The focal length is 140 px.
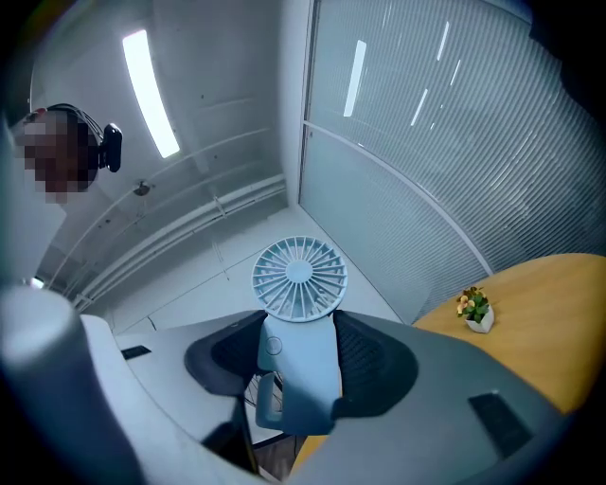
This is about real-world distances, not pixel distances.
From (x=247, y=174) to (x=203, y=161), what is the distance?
874mm

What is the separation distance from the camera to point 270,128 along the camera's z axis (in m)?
1.665

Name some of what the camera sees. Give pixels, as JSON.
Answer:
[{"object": "small handheld fan", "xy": [298, 278]}]

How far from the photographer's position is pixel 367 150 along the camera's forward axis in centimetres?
84.0

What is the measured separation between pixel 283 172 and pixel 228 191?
49.66 inches

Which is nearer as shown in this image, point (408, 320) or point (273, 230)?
point (408, 320)

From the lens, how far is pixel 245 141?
209.5 cm

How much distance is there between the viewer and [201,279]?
1771mm

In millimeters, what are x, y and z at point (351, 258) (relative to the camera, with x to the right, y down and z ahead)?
(614, 202, 1653)

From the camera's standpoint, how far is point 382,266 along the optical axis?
1.275m

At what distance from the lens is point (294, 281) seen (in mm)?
100

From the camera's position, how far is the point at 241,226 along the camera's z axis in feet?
7.471

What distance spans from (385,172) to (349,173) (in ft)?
1.070

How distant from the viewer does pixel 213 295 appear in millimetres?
1676

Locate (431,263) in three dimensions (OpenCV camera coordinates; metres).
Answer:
(0.932, 0.160, 0.804)

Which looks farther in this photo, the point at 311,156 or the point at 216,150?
the point at 216,150

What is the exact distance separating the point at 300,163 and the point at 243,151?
1.416m

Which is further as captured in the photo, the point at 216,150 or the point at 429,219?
the point at 216,150
